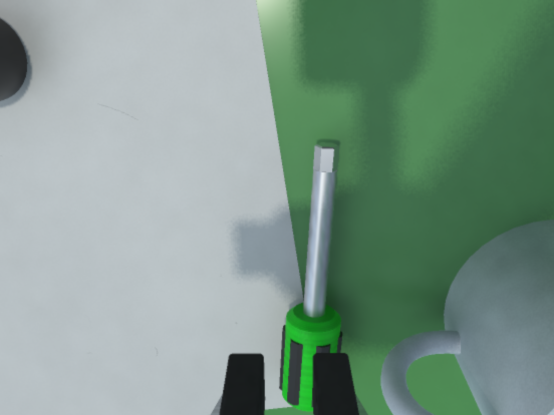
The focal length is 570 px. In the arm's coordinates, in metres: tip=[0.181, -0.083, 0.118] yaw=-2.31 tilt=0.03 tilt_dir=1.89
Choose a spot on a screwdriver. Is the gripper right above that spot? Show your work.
Screwdriver: pixel (313, 315)
Going straight down, the gripper lands at: (290, 188)
Offset right in the image: about 0.009 m
Offset up in the image: about -0.053 m
Image right, in the arm's axes = (cos(yaw), sin(yaw)) = (cos(-2.31), sin(-2.31)) = (-0.674, -0.739)
Image up, in the arm's axes = (-sin(yaw), cos(yaw)) = (0.739, -0.674)
Move = offset right * image right + offset up * image up = 0.009 * (-0.674, -0.739) + (-0.053) * (0.739, -0.674) = (-0.045, 0.029) m
Target = tip + move = (0.181, -0.083) + (-0.045, 0.029) = (0.136, -0.054) m
Distance to move = sqrt((-0.045)^2 + 0.029^2) = 0.054 m
Lined up (within 0.02 m)? 0.054 >= 0.02, so no
